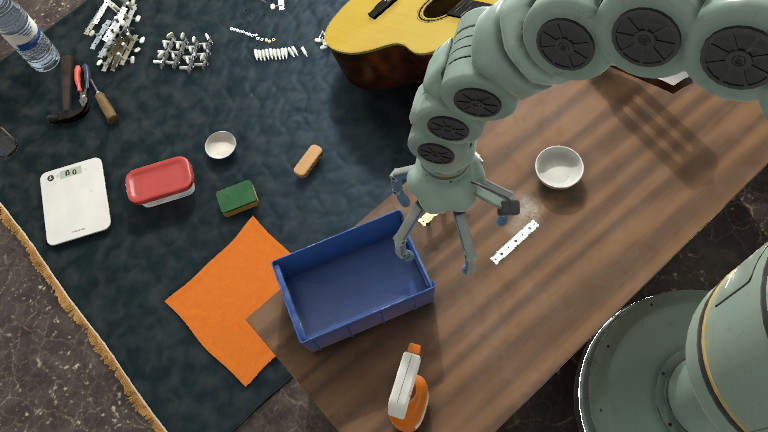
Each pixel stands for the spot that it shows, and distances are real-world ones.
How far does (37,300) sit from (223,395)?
55.8 cm

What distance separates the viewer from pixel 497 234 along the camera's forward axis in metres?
1.24

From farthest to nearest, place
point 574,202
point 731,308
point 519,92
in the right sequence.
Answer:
point 574,202 > point 731,308 > point 519,92

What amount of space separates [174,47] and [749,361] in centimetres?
173.1

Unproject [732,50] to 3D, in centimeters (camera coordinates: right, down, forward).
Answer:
(22.3, -10.6, 44.7)

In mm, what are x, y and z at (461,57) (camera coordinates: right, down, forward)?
(67, -138, 608)

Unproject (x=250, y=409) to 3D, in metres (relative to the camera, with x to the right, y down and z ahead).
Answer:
(-0.308, 0.446, 1.611)

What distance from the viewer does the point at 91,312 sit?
1735 millimetres

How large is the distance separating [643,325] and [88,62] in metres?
1.66

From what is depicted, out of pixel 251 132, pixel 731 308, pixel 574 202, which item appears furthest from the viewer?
pixel 251 132

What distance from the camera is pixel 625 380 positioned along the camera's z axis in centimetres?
131.4

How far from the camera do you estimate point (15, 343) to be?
1726mm

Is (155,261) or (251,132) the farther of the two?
(251,132)

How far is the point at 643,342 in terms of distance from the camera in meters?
1.34

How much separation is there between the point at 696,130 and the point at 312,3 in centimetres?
119.0

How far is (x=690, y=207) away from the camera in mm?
1229

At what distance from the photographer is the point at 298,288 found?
1227mm

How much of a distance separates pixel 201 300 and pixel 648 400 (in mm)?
1039

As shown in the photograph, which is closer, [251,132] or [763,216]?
[763,216]

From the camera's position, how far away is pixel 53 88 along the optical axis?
2.01 metres

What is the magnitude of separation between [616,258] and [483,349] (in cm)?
28.2

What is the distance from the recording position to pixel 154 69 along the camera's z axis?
6.577 feet
